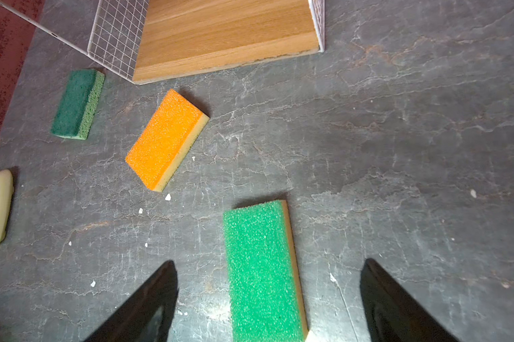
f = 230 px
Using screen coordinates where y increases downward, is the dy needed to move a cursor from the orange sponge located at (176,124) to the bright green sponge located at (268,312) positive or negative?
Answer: positive
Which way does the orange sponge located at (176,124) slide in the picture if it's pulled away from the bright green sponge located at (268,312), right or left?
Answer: left
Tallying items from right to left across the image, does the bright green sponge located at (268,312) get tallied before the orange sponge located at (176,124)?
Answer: yes
